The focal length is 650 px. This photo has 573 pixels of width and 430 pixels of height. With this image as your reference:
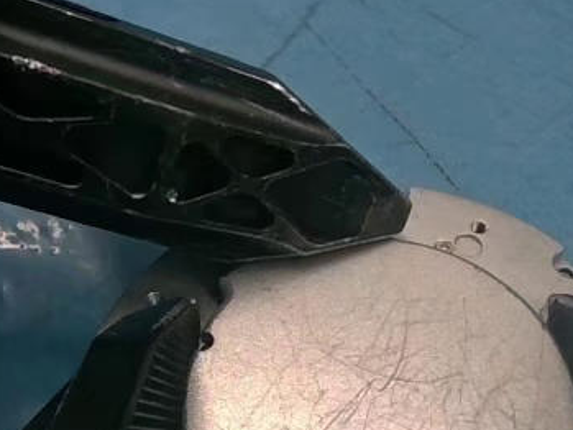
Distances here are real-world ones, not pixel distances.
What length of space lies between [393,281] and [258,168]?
28 millimetres

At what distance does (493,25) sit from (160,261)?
0.539 ft

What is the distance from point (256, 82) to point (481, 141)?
0.373 ft

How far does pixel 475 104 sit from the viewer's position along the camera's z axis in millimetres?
199

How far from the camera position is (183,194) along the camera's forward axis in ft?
0.31

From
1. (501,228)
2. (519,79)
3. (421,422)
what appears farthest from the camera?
(519,79)

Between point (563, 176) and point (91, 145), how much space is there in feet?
0.47

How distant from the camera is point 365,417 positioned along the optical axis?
3.44 inches

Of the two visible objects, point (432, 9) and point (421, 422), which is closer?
point (421, 422)

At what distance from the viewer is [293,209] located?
0.328 feet

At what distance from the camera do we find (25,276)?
151 millimetres

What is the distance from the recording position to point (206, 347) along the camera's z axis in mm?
96

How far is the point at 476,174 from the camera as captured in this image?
18.1 cm

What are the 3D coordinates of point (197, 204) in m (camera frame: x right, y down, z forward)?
(-0.013, -0.001, 0.095)

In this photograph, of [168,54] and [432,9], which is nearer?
[168,54]

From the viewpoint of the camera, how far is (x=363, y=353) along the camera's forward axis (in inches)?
3.70

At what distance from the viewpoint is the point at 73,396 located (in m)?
0.07

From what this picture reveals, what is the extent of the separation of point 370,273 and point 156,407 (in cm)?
4.1

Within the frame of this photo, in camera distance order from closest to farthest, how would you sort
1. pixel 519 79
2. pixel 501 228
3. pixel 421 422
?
pixel 421 422 → pixel 501 228 → pixel 519 79

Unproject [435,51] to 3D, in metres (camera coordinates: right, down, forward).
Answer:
(0.048, -0.053, 0.213)

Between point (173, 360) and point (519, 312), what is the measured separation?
0.174ft

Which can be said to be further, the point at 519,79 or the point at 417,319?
the point at 519,79

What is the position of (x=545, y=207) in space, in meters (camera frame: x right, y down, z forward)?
(0.070, -0.002, 0.175)
